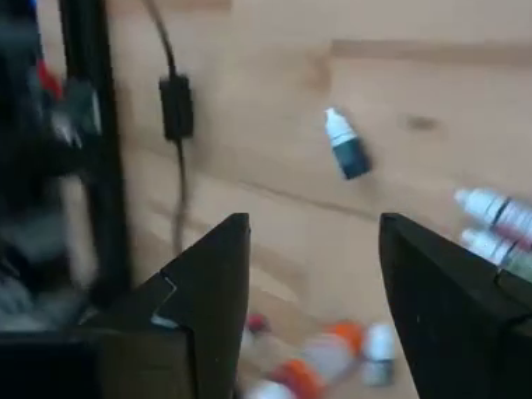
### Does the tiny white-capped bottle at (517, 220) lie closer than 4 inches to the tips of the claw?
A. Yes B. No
B

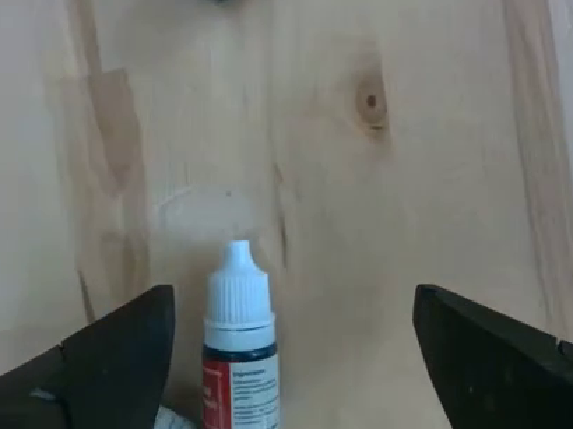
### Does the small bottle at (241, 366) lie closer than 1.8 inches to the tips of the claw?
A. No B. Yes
B

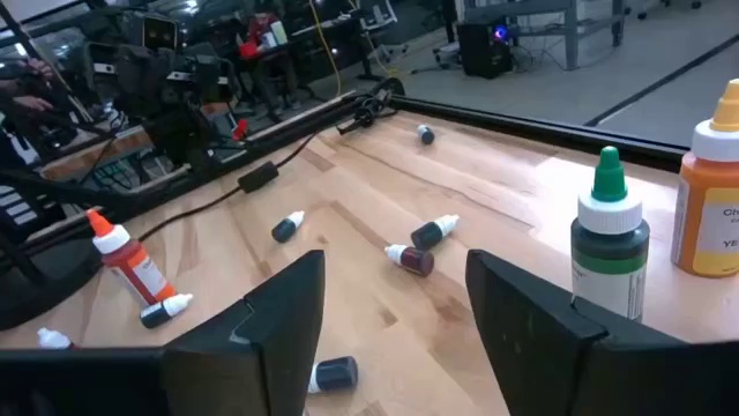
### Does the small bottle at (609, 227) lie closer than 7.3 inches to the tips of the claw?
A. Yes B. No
A

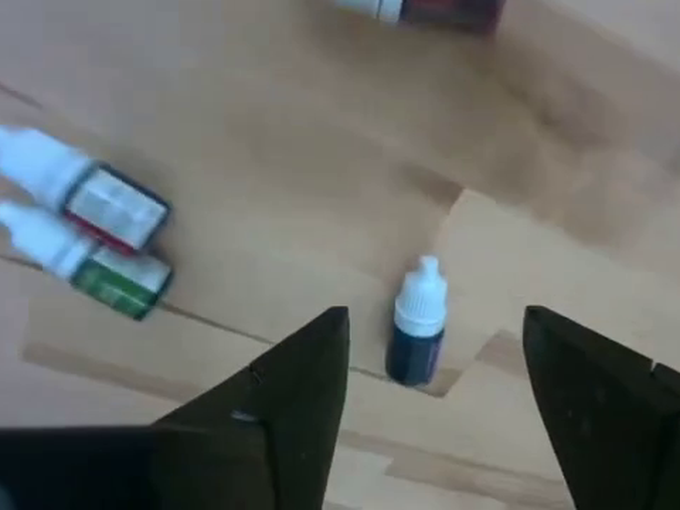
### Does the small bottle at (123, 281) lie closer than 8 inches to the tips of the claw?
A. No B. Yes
B

